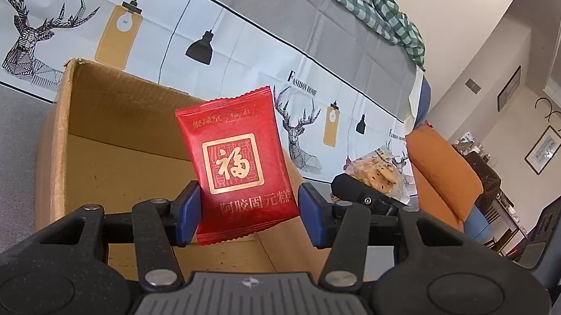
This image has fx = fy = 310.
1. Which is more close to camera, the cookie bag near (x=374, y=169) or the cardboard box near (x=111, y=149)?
cookie bag
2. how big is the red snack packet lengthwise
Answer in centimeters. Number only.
7.2
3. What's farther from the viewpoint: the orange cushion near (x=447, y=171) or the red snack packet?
orange cushion
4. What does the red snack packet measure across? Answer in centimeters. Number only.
4.5
